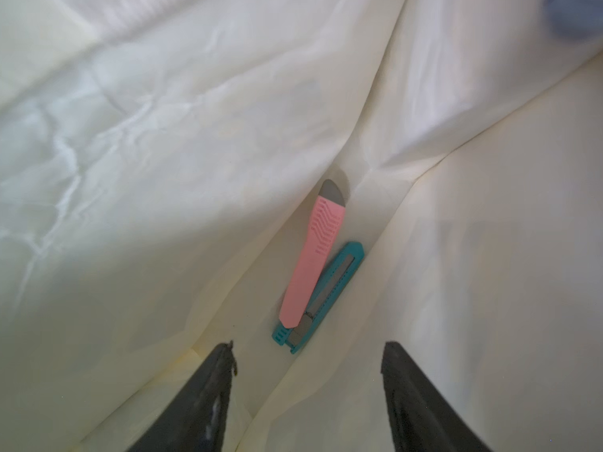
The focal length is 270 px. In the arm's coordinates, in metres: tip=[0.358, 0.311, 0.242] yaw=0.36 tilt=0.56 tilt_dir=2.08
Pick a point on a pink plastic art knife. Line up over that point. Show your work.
Pink plastic art knife: at (312, 260)
Spot straight below the gripper: (316, 275)
Gap right in the image ≈ -0.004 m
Gap up in the image ≈ 0.015 m
Image right, in the arm's axes = (cos(yaw), sin(yaw)) = (cos(0.36), sin(0.36)) = (0.936, 0.352)
Image up, in the arm's axes = (-sin(yaw), cos(yaw)) = (-0.352, 0.936)
Move = gap right × image right + gap up × image up = -0.004 × (0.936, 0.352) + 0.015 × (-0.352, 0.936) = (-0.009, 0.013) m
Goal = tip + move = (0.358, 0.311) + (-0.009, 0.013) = (0.349, 0.324) m
Distance to move = √((-0.009)² + 0.013²) = 0.016 m
Lined up to begin with (within 0.02 m)? 0.016 < 0.02, so yes
